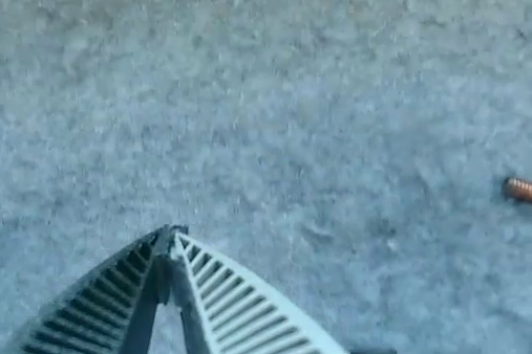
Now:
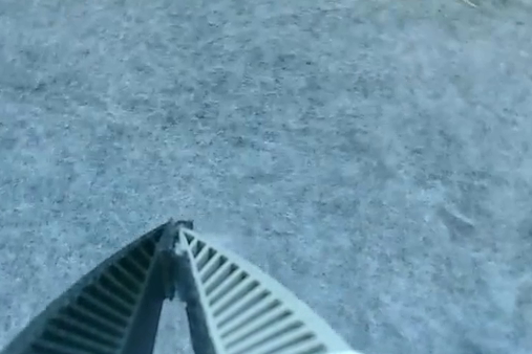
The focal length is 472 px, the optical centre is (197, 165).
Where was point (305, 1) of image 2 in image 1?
[158, 76]
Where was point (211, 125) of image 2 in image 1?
[95, 200]
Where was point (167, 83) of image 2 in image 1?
[50, 172]
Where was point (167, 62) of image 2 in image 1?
[47, 153]
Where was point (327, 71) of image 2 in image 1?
[187, 131]
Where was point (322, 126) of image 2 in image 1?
[191, 178]
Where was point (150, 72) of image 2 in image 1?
[34, 166]
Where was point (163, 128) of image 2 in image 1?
[53, 212]
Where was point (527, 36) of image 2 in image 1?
[344, 66]
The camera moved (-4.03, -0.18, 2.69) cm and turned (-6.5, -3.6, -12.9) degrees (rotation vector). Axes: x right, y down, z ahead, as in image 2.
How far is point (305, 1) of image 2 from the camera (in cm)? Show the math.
In image 1: (158, 76)
Lens distortion: small
With the camera's turn undone = (158, 76) rotated by (6.5, 3.6, 12.9) degrees = (214, 16)
Parallax in x = 214 - 305 = -91 px
Pixels from centre = 214 - 197 = 17 px
Depth = (focal length * move right - pixels from centre * move ahead) / parallax = (472 * (-4.03) - 17 * 2.69) / (-91) = (-1902.16 - 45.73) / (-91) = -1947.89 / (-91) = 21.4 cm
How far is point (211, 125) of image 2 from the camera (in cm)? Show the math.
In image 1: (95, 200)
Lens distortion: small
With the camera's turn undone = (95, 200) rotated by (6.5, 3.6, 12.9) degrees = (126, 127)
Parallax in x = 126 - 211 = -85 px
Pixels from centre = 126 - 197 = -71 px
Depth = (focal length * move right - pixels from centre * move ahead) / parallax = (472 * (-4.03) - (-71) * 2.69) / (-85) = (-1902.16 - (-190.99)) / (-85) = -1711.17 / (-85) = 20.1 cm
